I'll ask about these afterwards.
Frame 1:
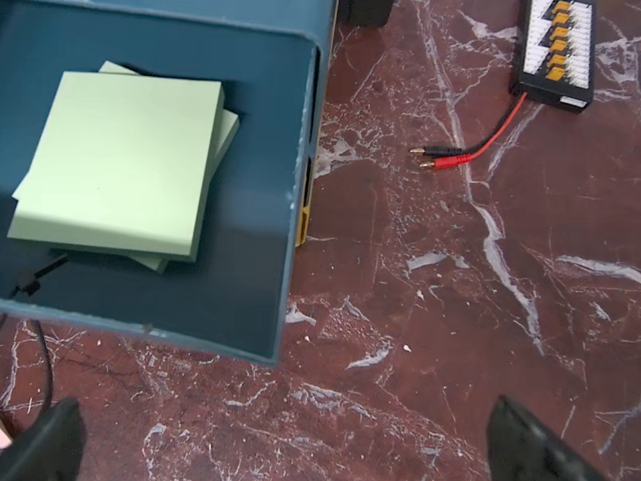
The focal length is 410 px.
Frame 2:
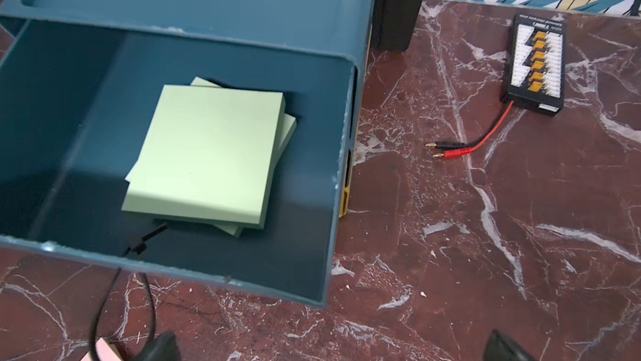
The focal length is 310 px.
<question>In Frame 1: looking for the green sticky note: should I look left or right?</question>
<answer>left</answer>
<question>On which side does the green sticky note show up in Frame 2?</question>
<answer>left</answer>
